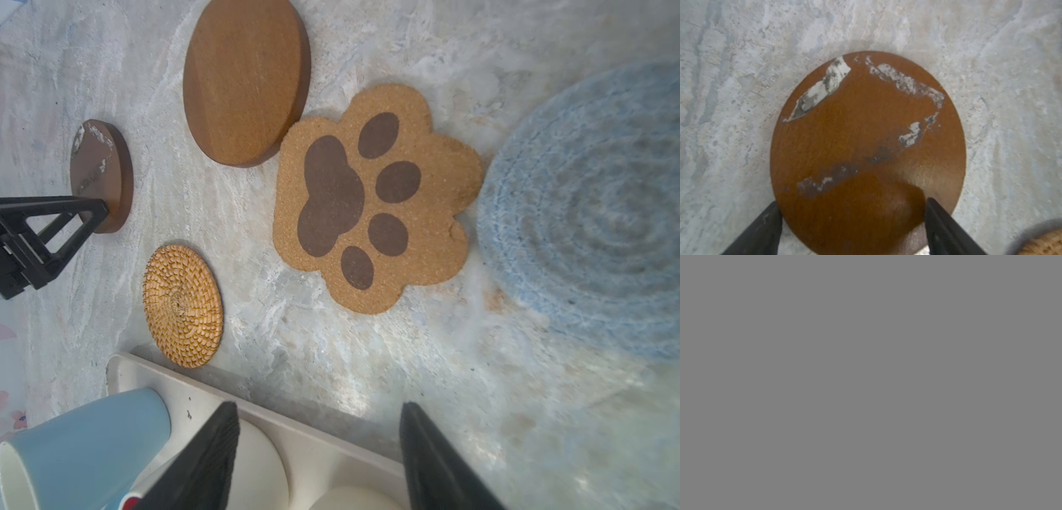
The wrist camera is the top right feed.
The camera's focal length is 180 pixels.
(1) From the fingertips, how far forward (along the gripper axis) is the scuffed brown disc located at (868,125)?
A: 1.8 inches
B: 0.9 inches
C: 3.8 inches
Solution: B
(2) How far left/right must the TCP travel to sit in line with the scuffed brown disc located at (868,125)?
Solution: 0.4 inches right
